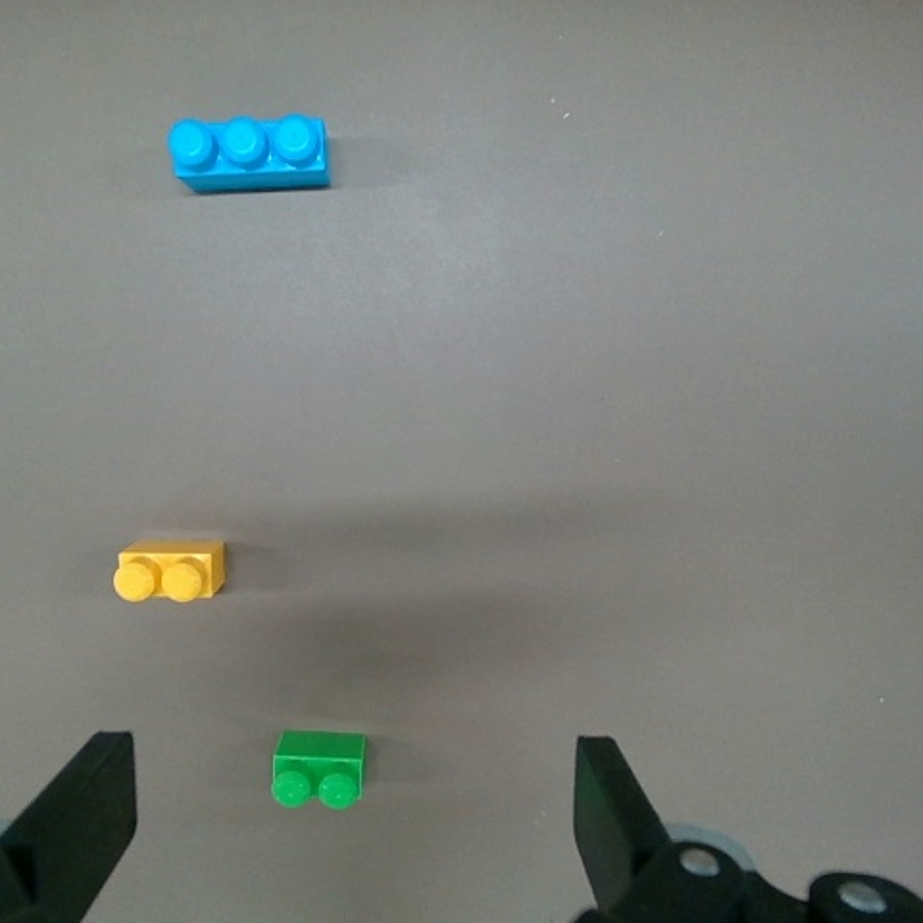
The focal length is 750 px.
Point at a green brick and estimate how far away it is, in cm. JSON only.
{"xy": [318, 766], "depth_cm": 51.8}
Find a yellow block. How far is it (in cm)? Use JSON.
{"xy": [174, 570], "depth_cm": 47.9}
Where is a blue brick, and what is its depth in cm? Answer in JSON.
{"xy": [252, 150], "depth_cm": 44.7}
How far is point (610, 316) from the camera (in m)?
0.515
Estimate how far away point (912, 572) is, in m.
0.543
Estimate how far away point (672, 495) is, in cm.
53.4
